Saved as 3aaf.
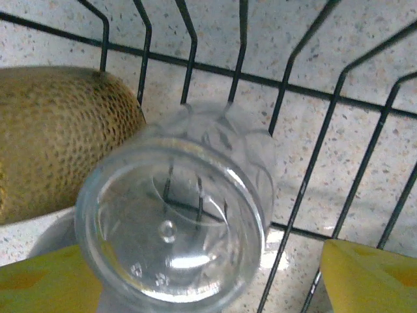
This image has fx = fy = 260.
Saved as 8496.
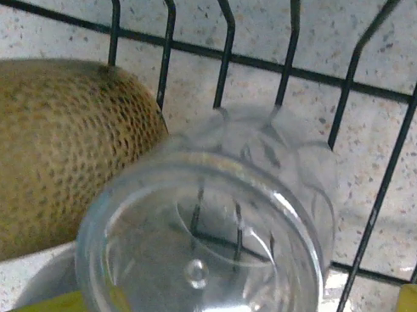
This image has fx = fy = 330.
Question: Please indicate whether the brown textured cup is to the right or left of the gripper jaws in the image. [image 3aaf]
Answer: left

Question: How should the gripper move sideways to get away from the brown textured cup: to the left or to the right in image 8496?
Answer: right

